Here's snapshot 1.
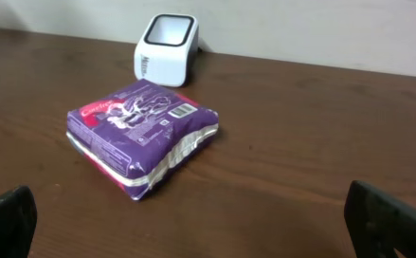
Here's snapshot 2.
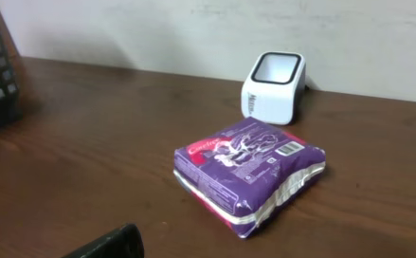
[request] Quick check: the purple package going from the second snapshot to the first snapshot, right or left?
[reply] left
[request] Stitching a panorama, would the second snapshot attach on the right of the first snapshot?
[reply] no
